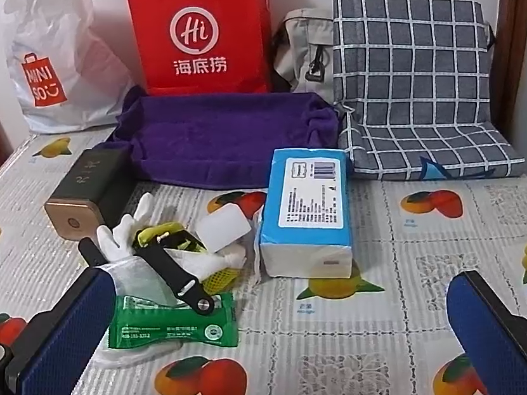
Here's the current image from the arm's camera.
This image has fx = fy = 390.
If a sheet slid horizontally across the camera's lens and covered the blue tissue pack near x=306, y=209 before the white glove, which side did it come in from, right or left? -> right
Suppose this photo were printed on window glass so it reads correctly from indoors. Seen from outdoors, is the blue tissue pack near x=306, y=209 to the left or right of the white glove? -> left
